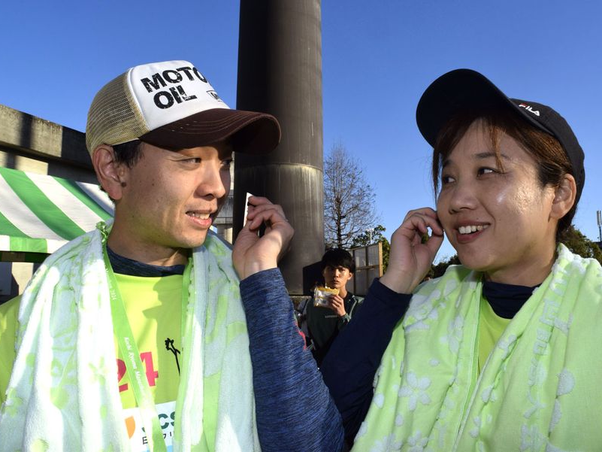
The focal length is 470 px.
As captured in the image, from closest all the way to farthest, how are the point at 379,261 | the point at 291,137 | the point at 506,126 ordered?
1. the point at 506,126
2. the point at 291,137
3. the point at 379,261

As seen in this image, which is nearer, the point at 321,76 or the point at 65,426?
the point at 65,426

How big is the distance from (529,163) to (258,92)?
17.1 feet

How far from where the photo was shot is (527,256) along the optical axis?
162 centimetres

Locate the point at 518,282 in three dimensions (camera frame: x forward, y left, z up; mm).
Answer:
(1673, -770, -199)

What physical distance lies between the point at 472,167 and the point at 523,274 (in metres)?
0.42

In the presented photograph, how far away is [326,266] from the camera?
521cm

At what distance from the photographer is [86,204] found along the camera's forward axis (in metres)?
6.21

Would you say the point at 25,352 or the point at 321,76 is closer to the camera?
the point at 25,352

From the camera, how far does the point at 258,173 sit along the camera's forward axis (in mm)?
6425

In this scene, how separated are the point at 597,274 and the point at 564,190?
31 centimetres

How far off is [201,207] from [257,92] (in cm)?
504

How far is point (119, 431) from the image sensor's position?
1328 millimetres

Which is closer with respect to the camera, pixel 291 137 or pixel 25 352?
pixel 25 352

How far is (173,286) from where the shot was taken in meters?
1.72

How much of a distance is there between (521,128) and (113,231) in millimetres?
1492

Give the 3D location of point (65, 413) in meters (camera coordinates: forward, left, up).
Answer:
(1.38, 0.68, -0.54)

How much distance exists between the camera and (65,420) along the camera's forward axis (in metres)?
1.37

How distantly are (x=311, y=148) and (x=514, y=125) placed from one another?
5.04 m

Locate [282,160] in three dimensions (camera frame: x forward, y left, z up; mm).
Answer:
(6369, 242, 878)

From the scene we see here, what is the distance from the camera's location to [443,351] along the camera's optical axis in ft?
5.45

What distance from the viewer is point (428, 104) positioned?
6.13ft

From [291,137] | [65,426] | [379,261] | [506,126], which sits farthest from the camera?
[379,261]
